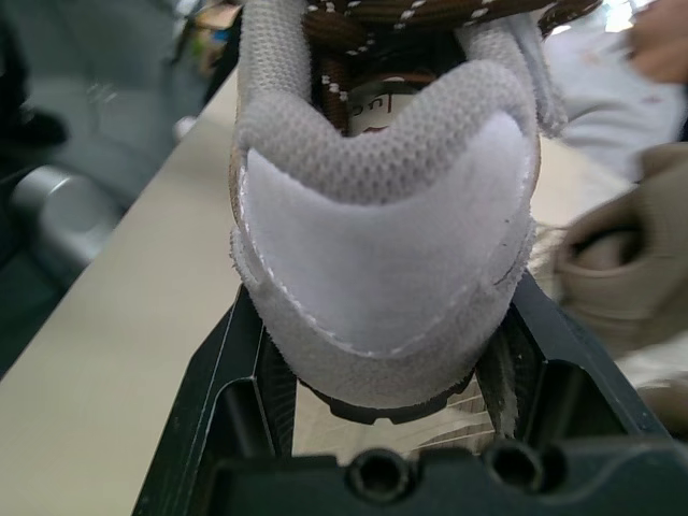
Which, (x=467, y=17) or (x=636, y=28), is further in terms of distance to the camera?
(x=636, y=28)

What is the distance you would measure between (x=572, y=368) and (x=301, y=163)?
4.9 centimetres

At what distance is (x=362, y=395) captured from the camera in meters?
0.067

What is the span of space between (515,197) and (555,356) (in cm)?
2.5

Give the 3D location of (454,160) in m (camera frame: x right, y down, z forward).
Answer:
(0.014, -0.012, 0.053)

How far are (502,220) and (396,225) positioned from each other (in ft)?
0.051

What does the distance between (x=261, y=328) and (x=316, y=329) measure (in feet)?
0.051

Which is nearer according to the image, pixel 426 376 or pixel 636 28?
pixel 426 376

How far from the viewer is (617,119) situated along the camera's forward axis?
33.32 inches

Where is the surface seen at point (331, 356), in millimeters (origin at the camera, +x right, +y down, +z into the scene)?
(-2, 14, 62)

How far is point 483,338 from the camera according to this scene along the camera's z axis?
0.216 feet

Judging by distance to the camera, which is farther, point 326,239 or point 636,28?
point 636,28

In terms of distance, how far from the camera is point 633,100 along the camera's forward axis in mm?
841

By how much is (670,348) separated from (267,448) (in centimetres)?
21.8

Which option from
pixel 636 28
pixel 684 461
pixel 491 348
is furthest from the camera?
pixel 636 28

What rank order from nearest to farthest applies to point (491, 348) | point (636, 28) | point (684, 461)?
point (684, 461)
point (491, 348)
point (636, 28)

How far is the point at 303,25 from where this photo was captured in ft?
0.220

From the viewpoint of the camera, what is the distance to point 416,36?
6.9 centimetres

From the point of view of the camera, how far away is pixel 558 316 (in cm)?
6.8

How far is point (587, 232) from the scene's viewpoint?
0.786 ft

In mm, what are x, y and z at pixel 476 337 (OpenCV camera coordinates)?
(20, 12, 64)

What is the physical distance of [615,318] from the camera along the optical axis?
0.208 meters
